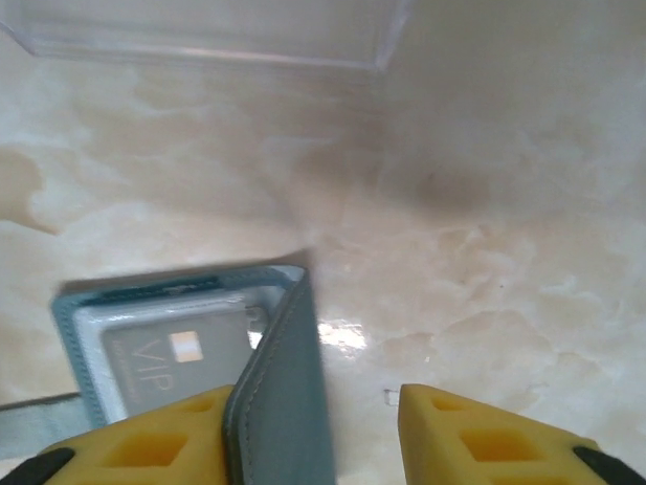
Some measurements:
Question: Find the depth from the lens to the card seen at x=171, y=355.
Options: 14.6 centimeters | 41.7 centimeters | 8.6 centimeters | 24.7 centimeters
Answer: 14.6 centimeters

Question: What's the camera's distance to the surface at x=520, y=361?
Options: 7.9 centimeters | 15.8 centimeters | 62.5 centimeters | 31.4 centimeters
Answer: 15.8 centimeters

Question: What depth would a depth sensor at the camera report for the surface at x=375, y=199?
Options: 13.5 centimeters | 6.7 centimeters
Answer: 13.5 centimeters

